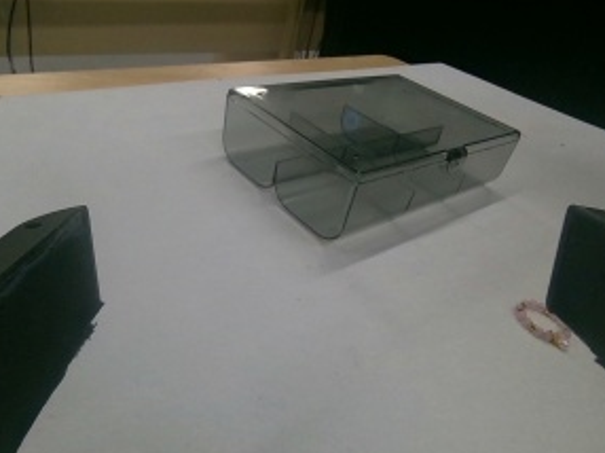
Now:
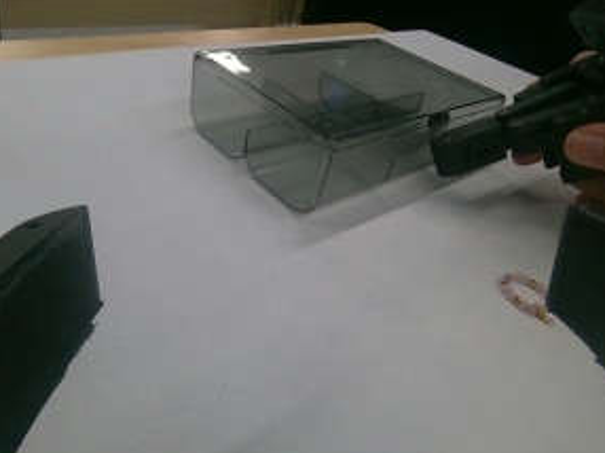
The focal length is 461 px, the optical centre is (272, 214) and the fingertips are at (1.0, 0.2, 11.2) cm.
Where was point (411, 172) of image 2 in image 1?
[430, 204]
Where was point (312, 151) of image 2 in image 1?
[337, 181]
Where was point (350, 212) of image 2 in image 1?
[372, 240]
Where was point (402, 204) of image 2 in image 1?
[422, 233]
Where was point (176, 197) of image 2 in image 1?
[210, 223]
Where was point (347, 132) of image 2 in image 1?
[371, 166]
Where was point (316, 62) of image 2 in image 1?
[339, 97]
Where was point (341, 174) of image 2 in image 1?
[365, 204]
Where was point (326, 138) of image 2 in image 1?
[352, 171]
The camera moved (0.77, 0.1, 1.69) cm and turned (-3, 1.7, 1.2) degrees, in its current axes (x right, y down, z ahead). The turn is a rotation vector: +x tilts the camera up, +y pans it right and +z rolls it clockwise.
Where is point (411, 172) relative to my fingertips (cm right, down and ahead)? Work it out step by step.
In image 1: (430, 204)
Lens distortion: small
Corrected for the turn = (430, 204) rotated by (3, -1.7, -1.2) degrees = (415, 177)
Shift in y = 177 - 172 = 5 px, too small to triangulate
Depth by eye ≈ 30.2 cm
Right of the camera = (x - centre x) * depth / focal length = (411 - 272) * 30.2 / 461 = 9.1 cm
Down from the camera = (y - centre y) * depth / focal length = (172 - 214) * 30.2 / 461 = -2.8 cm
Offset = (right, down, depth) - fingertips = (9.1, -2.8, 30.2) - (1.0, 0.2, 11.2) = (8.1, -3.0, 19.0) cm
Between the fingers? no
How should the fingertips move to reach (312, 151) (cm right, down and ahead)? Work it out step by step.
In image 1: (337, 181)
Lens distortion: small, but the point shifts too little to triangulate reliably
Depth by eye ≈ 22.5 cm
Right of the camera = (x - centre x) * depth / focal length = (312 - 272) * 22.5 / 461 = 2.0 cm
Down from the camera = (y - centre y) * depth / focal length = (151 - 214) * 22.5 / 461 = -3.1 cm
Offset = (right, down, depth) - fingertips = (2.0, -3.1, 22.5) - (1.0, 0.2, 11.2) = (1.0, -3.3, 11.3) cm
Between the fingers? no
